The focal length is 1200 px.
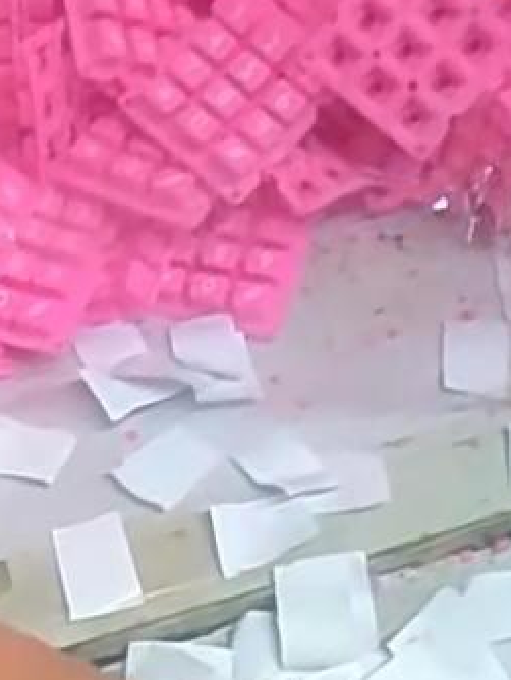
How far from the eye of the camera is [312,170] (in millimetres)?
390

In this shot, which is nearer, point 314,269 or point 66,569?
point 66,569

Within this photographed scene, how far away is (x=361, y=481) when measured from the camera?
0.36m

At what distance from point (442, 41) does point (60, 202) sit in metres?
0.13

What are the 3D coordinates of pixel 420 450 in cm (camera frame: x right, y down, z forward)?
(4.9, 3.3, 36.6)

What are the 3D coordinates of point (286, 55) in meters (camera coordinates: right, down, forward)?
(0.009, -0.089, 0.380)

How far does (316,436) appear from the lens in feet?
1.20

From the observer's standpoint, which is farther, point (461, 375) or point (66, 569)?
point (461, 375)

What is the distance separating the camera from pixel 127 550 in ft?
1.11

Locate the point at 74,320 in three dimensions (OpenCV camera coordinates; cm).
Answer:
(-5.6, -0.6, 37.0)

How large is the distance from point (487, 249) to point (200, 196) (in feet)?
0.33

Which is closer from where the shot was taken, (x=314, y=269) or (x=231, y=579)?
(x=231, y=579)

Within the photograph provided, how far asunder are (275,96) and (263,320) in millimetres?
71

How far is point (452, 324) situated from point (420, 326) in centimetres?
1.0

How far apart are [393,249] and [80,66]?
12.4 centimetres

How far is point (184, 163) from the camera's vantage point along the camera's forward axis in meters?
0.38

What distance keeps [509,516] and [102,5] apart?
0.20 m

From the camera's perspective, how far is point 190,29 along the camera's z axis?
1.278ft

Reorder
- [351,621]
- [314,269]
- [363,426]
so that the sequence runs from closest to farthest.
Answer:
[351,621] → [363,426] → [314,269]

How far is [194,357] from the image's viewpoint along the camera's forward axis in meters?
0.38

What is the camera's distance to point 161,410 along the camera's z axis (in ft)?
1.21

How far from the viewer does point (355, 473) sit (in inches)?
14.12

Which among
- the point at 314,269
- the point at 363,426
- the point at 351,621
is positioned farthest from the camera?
the point at 314,269
